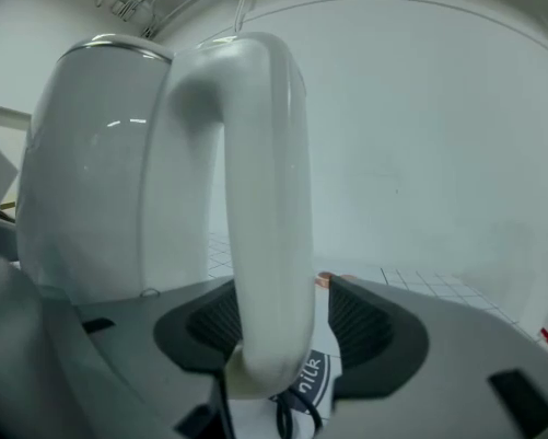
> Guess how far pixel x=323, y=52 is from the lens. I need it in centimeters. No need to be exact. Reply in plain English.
Pixel x=323, y=52 appears at a camera distance of 43 cm.
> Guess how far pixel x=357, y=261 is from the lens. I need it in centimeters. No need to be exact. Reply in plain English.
Pixel x=357, y=261 appears at a camera distance of 46 cm.
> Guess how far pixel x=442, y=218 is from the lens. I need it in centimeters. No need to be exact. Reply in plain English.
Pixel x=442, y=218 appears at a camera distance of 34 cm.
